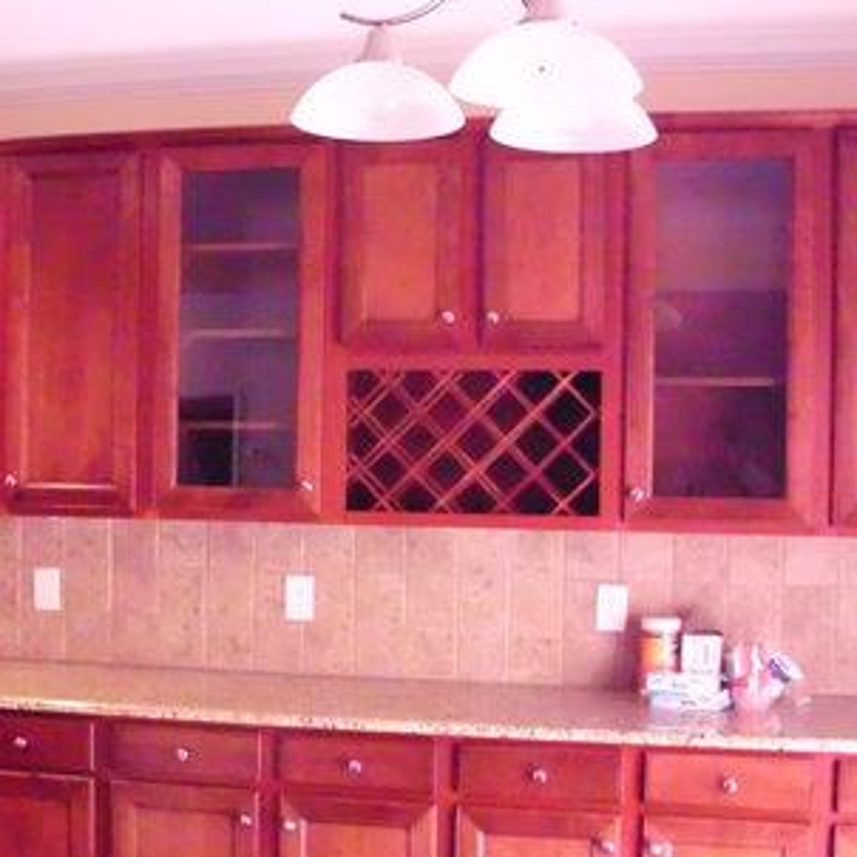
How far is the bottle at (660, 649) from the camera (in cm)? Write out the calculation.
Edges: (660, 615), (660, 672)
Physical span ≈ 15.6 cm
Span in the image = 672 - 615 = 57 px
Focal length ≈ 1590 px
Depth = focal length × physical span / span in the image = 1590 × 15.6 / 57 = 435.2 cm
